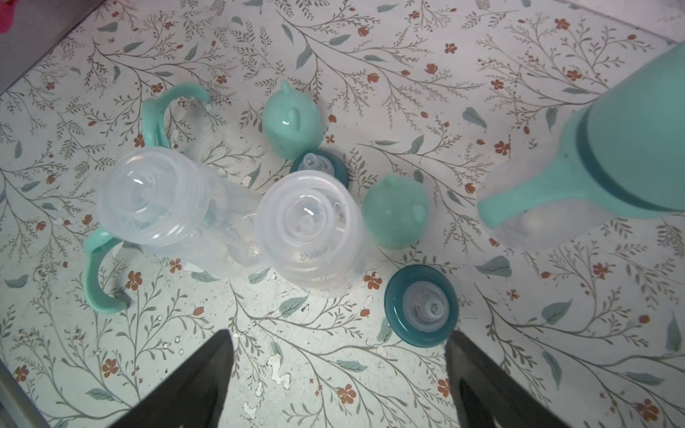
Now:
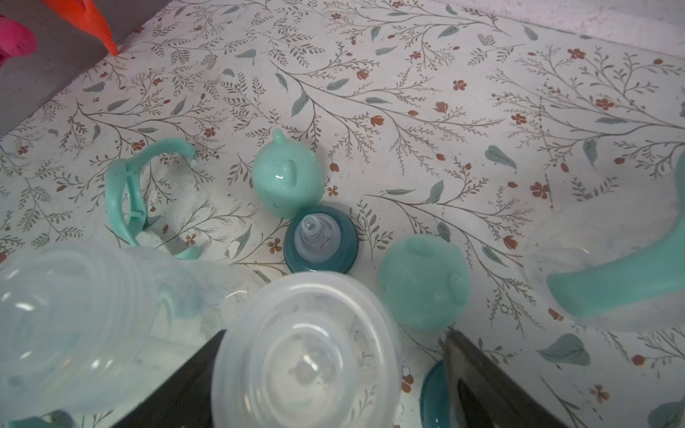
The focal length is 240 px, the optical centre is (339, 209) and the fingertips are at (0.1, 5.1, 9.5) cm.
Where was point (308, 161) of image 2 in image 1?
[310, 111]
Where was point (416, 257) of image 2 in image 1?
[390, 190]
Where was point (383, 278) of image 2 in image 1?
[365, 207]
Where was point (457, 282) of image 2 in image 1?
[418, 208]
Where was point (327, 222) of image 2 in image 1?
[324, 162]
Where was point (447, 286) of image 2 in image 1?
[411, 211]
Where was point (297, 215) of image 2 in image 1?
[299, 157]
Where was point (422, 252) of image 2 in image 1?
[395, 186]
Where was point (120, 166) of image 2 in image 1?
[152, 104]
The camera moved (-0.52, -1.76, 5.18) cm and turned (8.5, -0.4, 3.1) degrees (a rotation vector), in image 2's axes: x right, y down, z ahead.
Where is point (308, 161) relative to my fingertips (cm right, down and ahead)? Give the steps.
In image 1: (310, 111)
Lens distortion: small, but non-square pixels can throw off triangulation
Estimated depth: about 21.2 cm
Right of the camera: about -2.8 cm
Down from the camera: about -4.0 cm
From the fingertips = (right, down, depth) - fingertips = (-2.8, -4.0, 21.2) - (0.1, 5.1, 9.5) = (-2.9, -9.1, 11.7) cm
Would closing now pinch that exact spot? no
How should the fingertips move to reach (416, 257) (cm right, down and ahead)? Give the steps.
In image 1: (390, 190)
Lens distortion: small, but non-square pixels can throw off triangulation
Estimated depth: about 16.3 cm
Right of the camera: about 5.2 cm
Down from the camera: about 3.0 cm
From the fingertips = (right, down, depth) - fingertips = (5.2, 3.0, 16.3) - (0.1, 5.1, 9.5) = (5.1, -2.1, 6.8) cm
Would closing now pinch that exact spot? no
